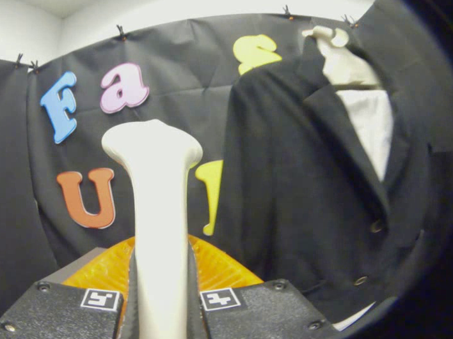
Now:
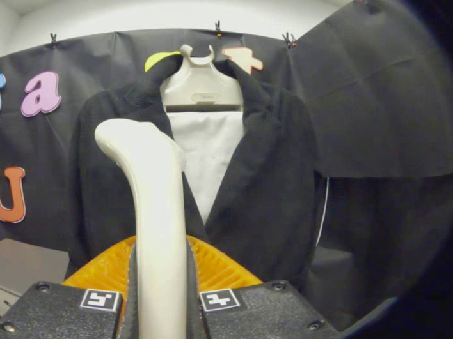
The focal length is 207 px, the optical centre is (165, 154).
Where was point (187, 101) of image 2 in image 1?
[344, 81]
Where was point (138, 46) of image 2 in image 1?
[219, 31]
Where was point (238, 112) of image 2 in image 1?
[383, 91]
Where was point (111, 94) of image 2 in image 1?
[276, 75]
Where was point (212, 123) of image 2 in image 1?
[371, 101]
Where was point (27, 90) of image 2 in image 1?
[105, 86]
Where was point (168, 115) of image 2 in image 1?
[338, 94]
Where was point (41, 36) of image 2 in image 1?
[98, 33]
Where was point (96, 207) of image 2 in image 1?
[293, 198]
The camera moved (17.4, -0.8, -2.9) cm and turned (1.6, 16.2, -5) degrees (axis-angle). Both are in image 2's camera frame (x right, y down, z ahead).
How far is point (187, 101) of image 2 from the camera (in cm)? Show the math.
In image 1: (344, 81)
Lens distortion: too large to triangulate
Depth by eye ≈ 28.3 cm
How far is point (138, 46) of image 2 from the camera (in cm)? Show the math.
In image 1: (219, 31)
Lens distortion: too large to triangulate
Depth by eye ≈ 72.8 cm
